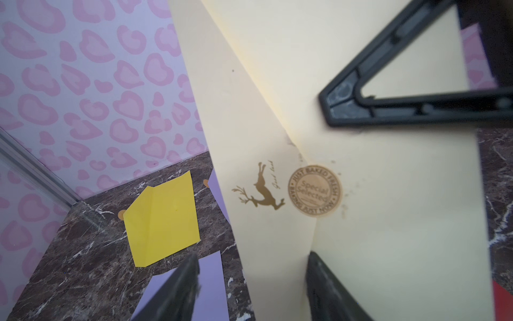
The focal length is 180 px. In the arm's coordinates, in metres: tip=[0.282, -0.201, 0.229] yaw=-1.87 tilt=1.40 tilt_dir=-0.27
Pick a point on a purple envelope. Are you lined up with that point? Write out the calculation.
Purple envelope: pixel (211, 305)
Where the gripper would land if lowered vertically: (251, 261)
Gap right in the image ≈ -0.099 m
Gap up in the image ≈ 0.050 m (as if seen from straight overhead; perspective puts the point's pixel below the landing spot)
Image right, in the arm's axes = (cos(yaw), sin(yaw)) = (cos(-1.87), sin(-1.87)) = (-0.295, -0.956)
Image up, in the arm's axes = (-sin(yaw), cos(yaw)) = (0.956, -0.295)
Move = gap right * image right + gap up * image up = -0.099 * (-0.295, -0.956) + 0.050 * (0.956, -0.295) = (0.077, 0.080) m
Goal = tip + move = (0.282, -0.201) + (0.077, 0.080) = (0.359, -0.121) m
Distance to move = sqrt(0.077^2 + 0.080^2) = 0.111 m
Lined up (within 0.02 m)? 0.111 >= 0.02, so no
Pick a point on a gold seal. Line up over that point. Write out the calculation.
Gold seal: pixel (314, 184)
Where the gripper would land if lowered vertically: (251, 261)
Gap right in the image ≈ 0.034 m
Gap up in the image ≈ 0.014 m
Image right, in the arm's axes = (cos(yaw), sin(yaw)) = (cos(-1.87), sin(-1.87)) = (-0.295, -0.956)
Image up, in the arm's axes = (-sin(yaw), cos(yaw)) = (0.956, -0.295)
Move = gap right * image right + gap up * image up = 0.034 * (-0.295, -0.956) + 0.014 * (0.956, -0.295) = (0.003, -0.037) m
Goal = tip + move = (0.282, -0.201) + (0.003, -0.037) = (0.285, -0.238) m
Distance to move = sqrt(0.003^2 + (-0.037)^2) = 0.037 m
Lined up before moving (within 0.02 m)? 0.037 >= 0.02, so no
